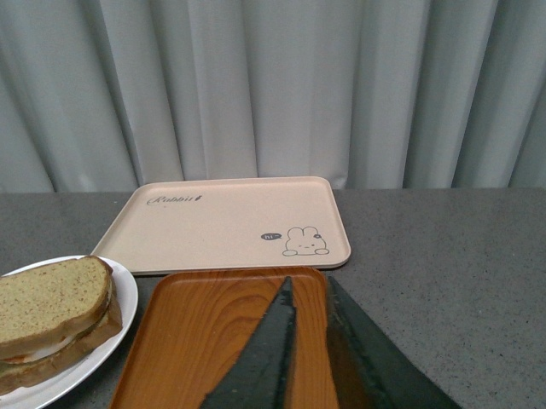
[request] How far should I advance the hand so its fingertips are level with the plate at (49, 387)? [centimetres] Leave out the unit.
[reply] 11.4
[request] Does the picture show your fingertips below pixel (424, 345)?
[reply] no
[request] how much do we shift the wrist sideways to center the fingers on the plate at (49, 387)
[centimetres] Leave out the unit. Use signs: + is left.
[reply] +22.0
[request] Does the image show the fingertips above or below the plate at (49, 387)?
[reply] above
